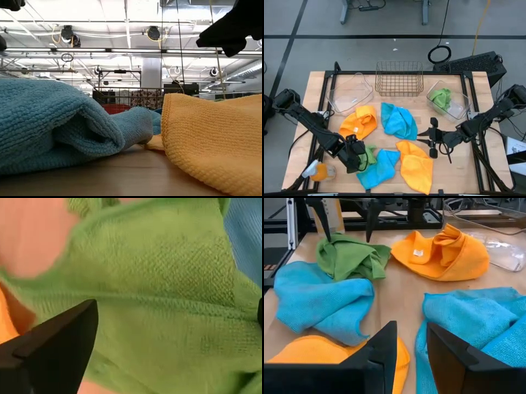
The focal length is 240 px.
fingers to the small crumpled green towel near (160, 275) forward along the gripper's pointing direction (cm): 1.2
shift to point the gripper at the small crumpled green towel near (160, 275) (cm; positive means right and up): -0.7, 1.3
